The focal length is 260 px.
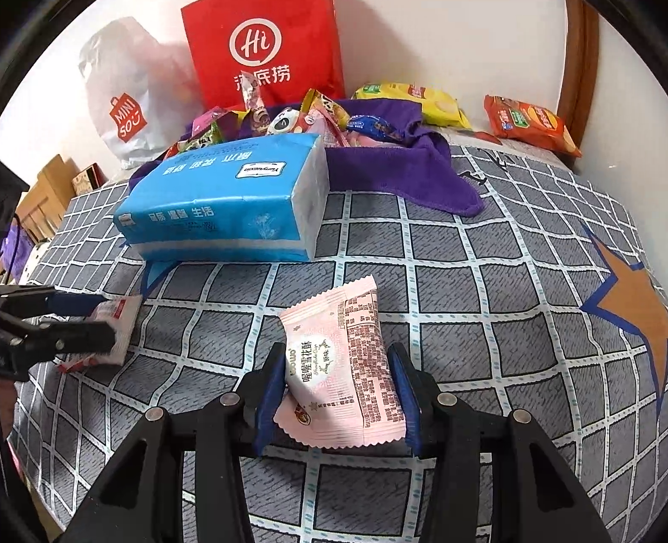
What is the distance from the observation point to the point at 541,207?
0.608 ft

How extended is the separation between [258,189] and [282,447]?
0.123 meters

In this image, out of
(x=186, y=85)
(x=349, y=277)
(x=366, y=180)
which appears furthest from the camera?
(x=186, y=85)

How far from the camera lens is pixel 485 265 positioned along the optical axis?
148mm

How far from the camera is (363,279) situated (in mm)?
131

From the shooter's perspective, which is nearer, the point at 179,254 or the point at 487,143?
the point at 179,254

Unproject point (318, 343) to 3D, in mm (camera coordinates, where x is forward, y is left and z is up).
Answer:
(107, 6, -30)

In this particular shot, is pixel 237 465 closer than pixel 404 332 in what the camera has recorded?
Yes

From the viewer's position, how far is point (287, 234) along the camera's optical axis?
0.141 m

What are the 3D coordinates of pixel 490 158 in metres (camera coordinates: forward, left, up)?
(0.239, -0.177, 0.131)

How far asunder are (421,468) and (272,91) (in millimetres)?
456

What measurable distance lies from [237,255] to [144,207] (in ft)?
0.253

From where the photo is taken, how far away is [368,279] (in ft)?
0.425

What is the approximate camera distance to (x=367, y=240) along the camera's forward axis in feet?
0.564

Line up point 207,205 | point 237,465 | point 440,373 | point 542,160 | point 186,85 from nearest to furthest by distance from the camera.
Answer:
point 237,465 < point 440,373 < point 207,205 < point 542,160 < point 186,85

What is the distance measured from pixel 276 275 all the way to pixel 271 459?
0.106m

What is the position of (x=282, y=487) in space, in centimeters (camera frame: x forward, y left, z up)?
(7.9, 2.2, -8.9)

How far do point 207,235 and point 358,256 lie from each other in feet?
0.318

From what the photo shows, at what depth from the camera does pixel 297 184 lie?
0.423 feet

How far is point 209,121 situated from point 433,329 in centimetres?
31.3

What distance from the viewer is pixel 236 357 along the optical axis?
0.126m

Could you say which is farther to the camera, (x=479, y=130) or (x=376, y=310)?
(x=479, y=130)

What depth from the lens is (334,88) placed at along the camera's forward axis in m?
0.322
